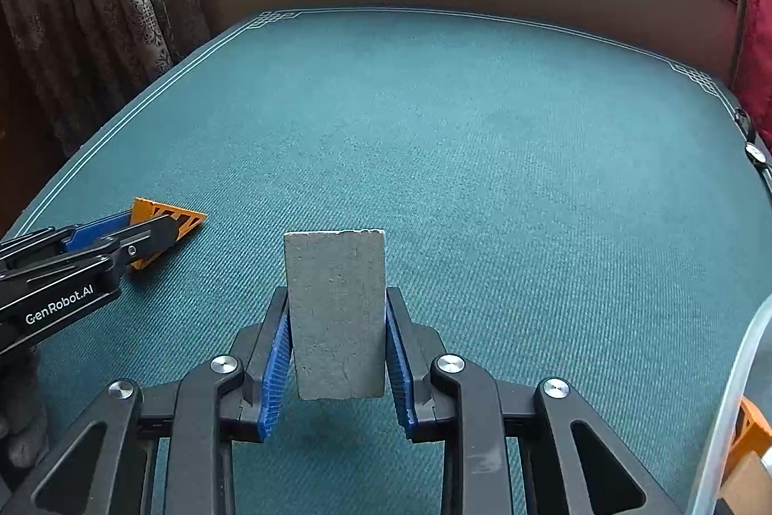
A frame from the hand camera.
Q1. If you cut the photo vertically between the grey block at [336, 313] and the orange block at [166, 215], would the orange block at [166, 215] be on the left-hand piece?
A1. Yes

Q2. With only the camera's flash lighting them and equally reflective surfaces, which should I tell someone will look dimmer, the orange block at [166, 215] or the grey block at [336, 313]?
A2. The orange block

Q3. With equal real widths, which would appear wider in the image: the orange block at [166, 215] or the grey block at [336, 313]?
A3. The grey block

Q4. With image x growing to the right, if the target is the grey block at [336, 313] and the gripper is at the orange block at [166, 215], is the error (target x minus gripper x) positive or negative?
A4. Positive

